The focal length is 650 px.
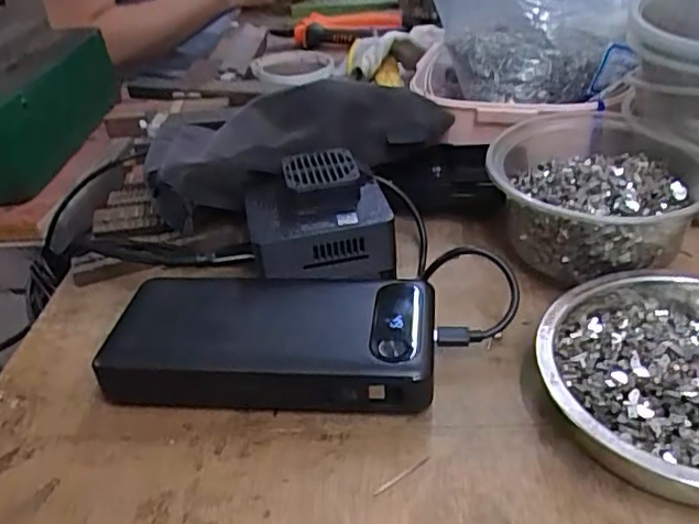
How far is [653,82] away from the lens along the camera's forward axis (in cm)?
35.2

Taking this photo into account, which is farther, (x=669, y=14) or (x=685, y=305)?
(x=669, y=14)

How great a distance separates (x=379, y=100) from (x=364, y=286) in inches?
5.64

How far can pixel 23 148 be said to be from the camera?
0.571 m

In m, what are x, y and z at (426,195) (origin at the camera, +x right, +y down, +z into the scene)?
(0.048, -0.041, 0.407)

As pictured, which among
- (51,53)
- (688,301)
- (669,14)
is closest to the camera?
(688,301)

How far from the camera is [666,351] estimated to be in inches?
10.39

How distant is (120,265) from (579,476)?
0.276m

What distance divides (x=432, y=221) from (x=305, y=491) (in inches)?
8.37

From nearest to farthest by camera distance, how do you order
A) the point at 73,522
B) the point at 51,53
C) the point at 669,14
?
the point at 73,522, the point at 669,14, the point at 51,53

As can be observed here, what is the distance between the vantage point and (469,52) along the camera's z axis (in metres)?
0.433

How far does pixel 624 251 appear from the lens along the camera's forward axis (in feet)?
1.039

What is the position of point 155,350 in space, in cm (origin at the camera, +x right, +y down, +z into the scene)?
(-9.0, 4.1, 30.4)

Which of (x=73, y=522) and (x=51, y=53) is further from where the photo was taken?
(x=51, y=53)

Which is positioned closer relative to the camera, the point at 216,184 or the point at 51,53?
the point at 216,184

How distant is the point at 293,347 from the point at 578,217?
0.147m

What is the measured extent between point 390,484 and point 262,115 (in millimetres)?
243

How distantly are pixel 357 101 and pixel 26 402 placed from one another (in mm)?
250

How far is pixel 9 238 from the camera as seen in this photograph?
539 mm

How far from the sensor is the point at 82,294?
39.1cm

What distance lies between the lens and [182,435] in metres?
0.292

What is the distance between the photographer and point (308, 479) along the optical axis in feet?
0.878

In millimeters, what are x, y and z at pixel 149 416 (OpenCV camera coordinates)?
(-93, 72, 303)
